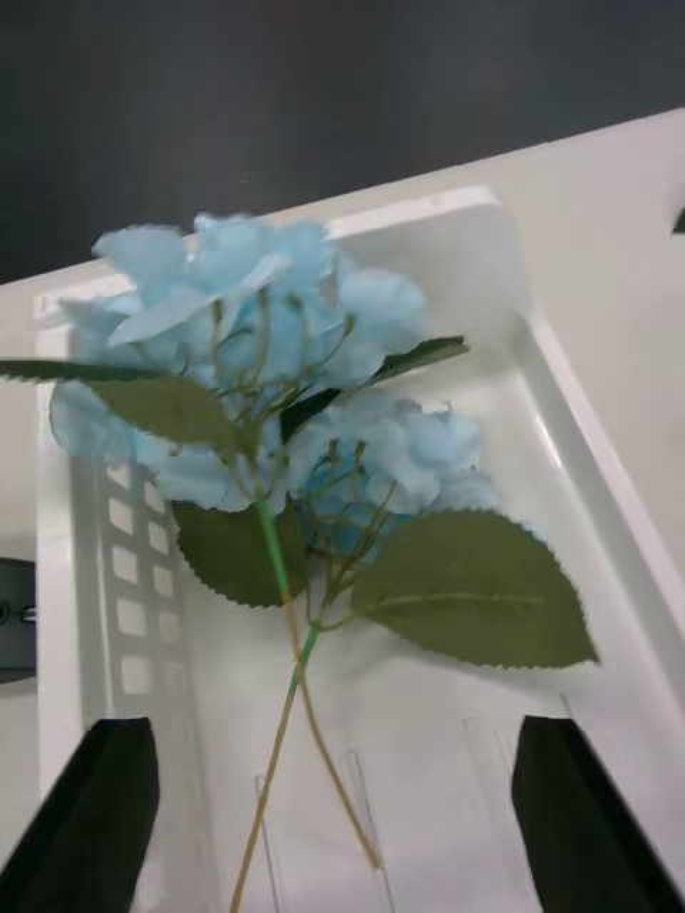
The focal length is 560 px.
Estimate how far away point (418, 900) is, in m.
0.252
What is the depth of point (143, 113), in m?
0.538
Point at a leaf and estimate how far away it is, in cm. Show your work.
Location: (478, 588)
Endpoints: (471, 662), (482, 513)
Size in pixels = sqrt((482 - 471)**2 + (662 - 513)**2) = 149 px
Physical size ~ 7.2 cm
Depth = focal length * physical size / size in pixels = 560 * 7.2 / 149 = 27.1 cm
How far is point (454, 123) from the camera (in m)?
0.491
